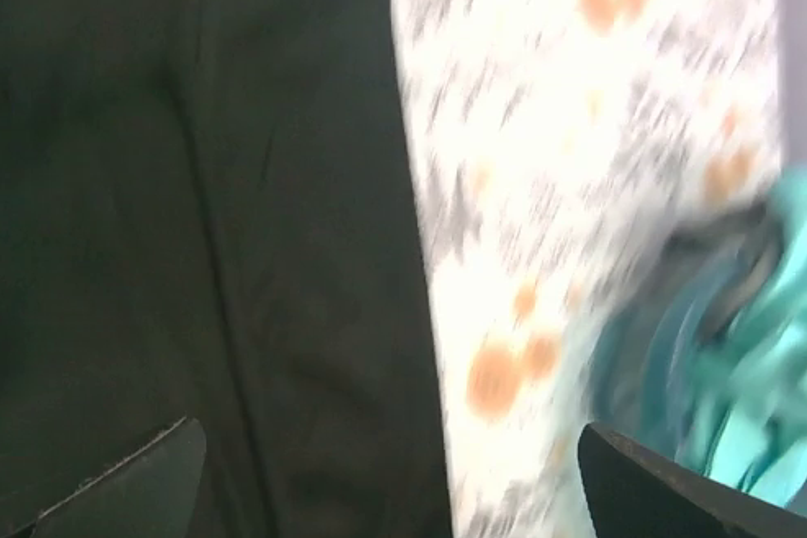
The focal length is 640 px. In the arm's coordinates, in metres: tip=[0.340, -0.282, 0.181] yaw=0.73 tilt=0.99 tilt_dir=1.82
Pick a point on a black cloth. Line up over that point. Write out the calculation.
Black cloth: pixel (148, 205)
Where the gripper would land: (179, 385)
Offset right in the picture ≈ -0.013 m
Offset up in the picture ≈ 0.076 m
Picture right, in the arm's axes = (cos(yaw), sin(yaw)) = (cos(0.73), sin(0.73)) = (0.745, 0.667)
Picture up, in the arm's axes = (-sin(yaw), cos(yaw)) = (-0.667, 0.745)
Move = offset right · picture right + offset up · picture up = -0.013 · (0.745, 0.667) + 0.076 · (-0.667, 0.745) = (-0.060, 0.048) m
Target = tip + move = (0.340, -0.282) + (-0.060, 0.048) = (0.280, -0.234) m
Distance to move = √((-0.060)² + 0.048²) = 0.077 m
Lined up before moving (within 0.02 m)? 0.077 ≥ 0.02, so no
